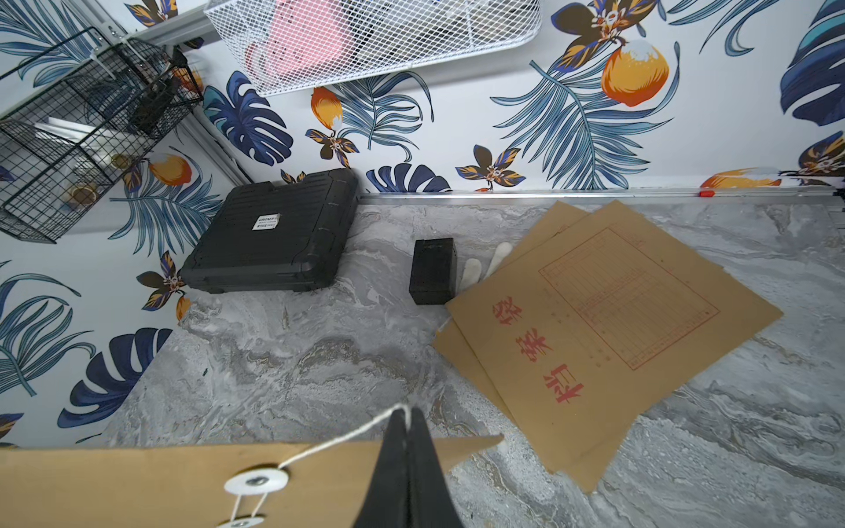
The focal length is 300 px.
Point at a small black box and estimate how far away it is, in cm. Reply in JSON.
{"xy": [433, 269], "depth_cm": 50.1}
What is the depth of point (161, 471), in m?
0.12
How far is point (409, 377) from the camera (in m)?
0.46
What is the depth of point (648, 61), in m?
0.39
